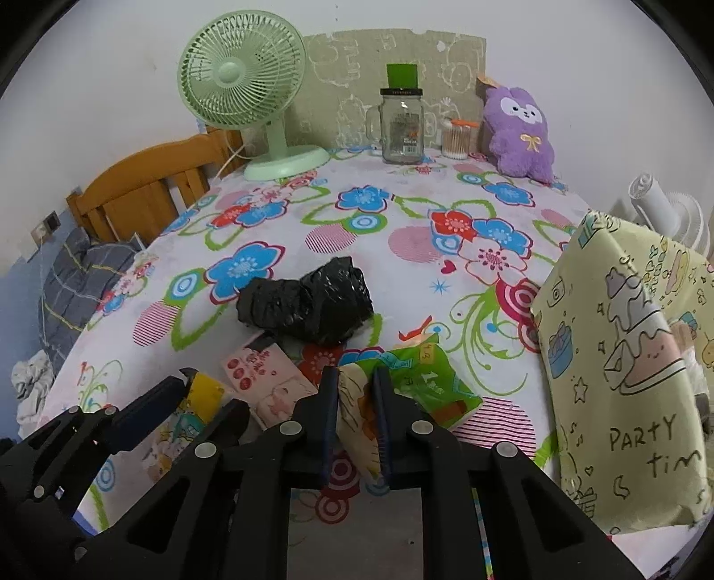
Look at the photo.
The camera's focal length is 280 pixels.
Measured point to point, the crumpled black plastic bag located at (308, 308) and the green tissue pack located at (428, 383) are 8.8cm apart.
The distance between the lens and the green desk fan located at (249, 89) is 28.7cm.
Between the purple plush toy located at (520, 134) and the green tissue pack located at (428, 383), the one closer to the camera is the green tissue pack.
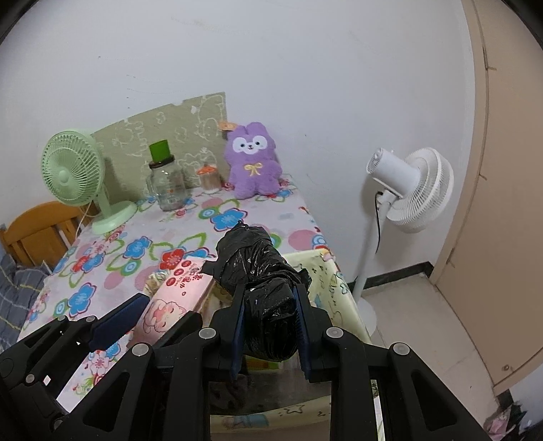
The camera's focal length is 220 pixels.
Measured point to point, the white standing fan located at (410, 191) and pixel (148, 321) are 68.7cm apart.
The distance between the lens and the fabric bin located at (328, 277) is 20.3cm.
Between the black bag roll located at (262, 287) and pixel (376, 171), the one closer to the camera is the black bag roll located at (262, 287).
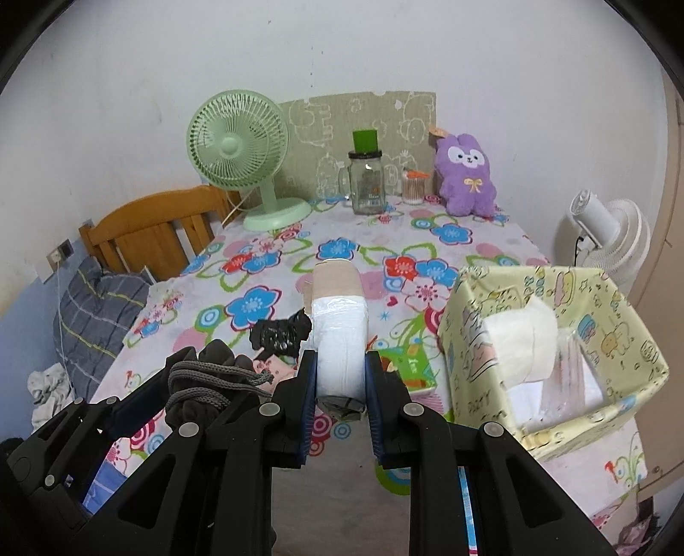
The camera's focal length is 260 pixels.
Measured point to point, the plush toy located at (467, 175) and the table located at (505, 239) are 16.8cm apart.
The distance between the lens and the jar located at (367, 182) is 51.9cm.
Between the plush toy located at (467, 175) and the fan located at (240, 145), the one closer to the camera is the fan.
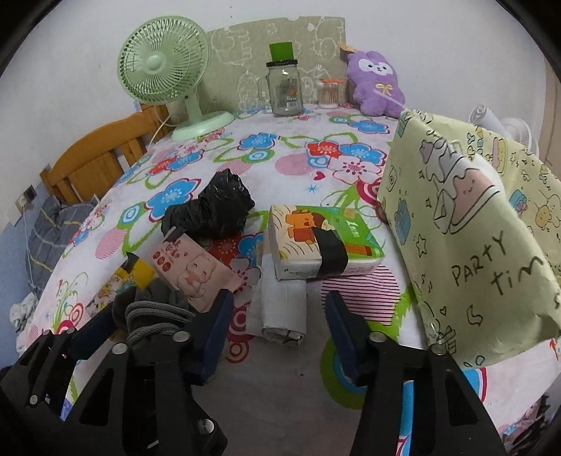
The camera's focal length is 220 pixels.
Measured point to point, the white folded cloth located at (283, 309) and pixel (133, 275) are 12.3cm apart.
The distance between the lens and the white folded cloth located at (283, 309) is 12.1cm.
Between pixel (266, 210) and the tissue pack located at (315, 242), the one closer to the camera is the tissue pack located at (315, 242).
